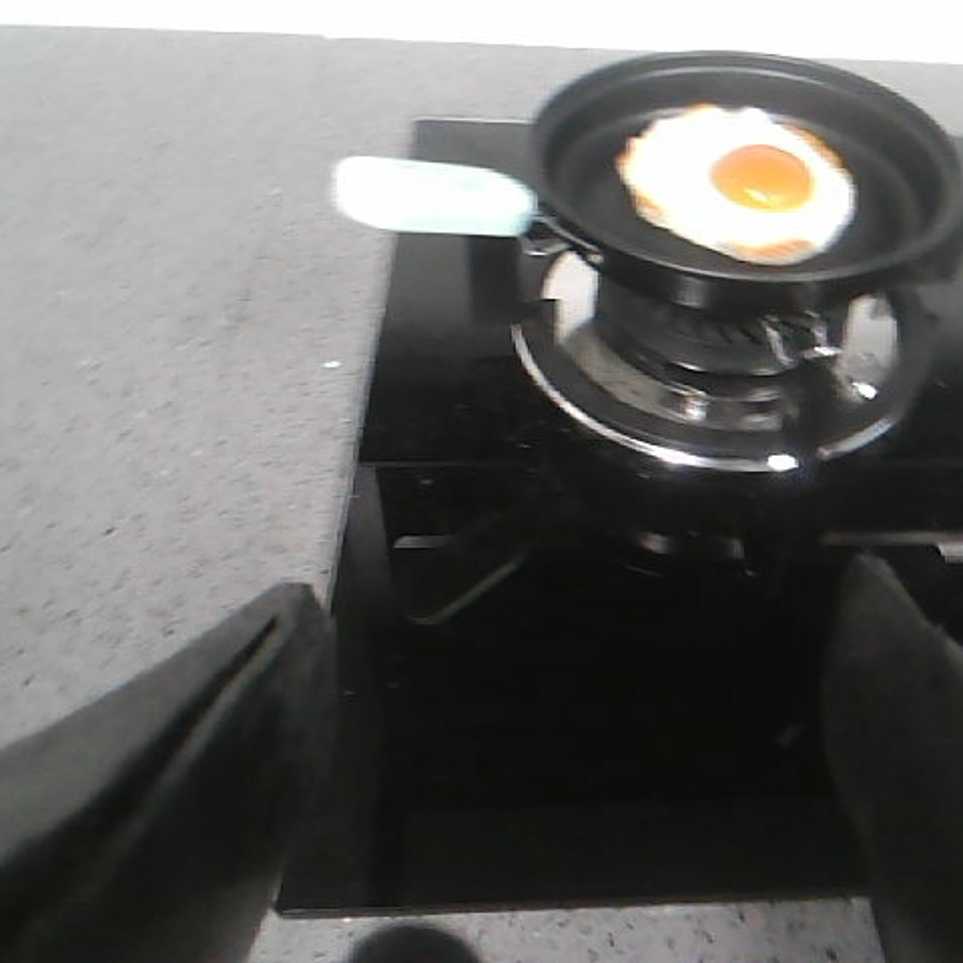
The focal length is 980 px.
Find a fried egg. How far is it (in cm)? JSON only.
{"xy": [753, 189], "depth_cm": 37.0}
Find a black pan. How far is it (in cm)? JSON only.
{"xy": [913, 219], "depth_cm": 36.6}
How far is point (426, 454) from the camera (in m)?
0.37
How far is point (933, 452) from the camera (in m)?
0.38
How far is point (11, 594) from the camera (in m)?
0.32
